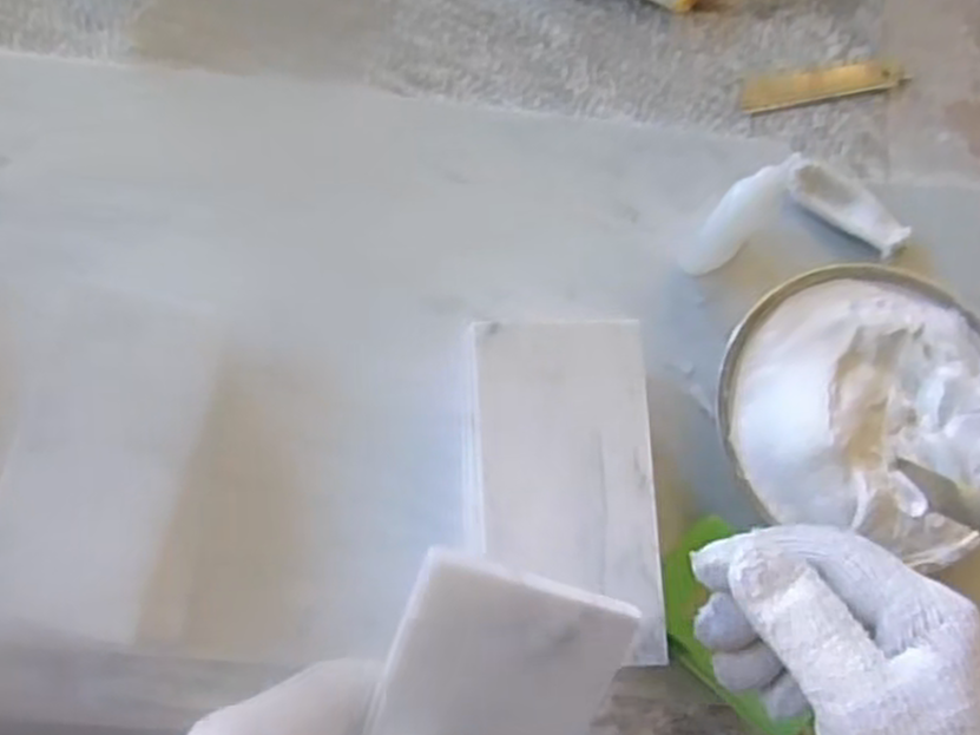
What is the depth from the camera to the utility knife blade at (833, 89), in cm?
53.3
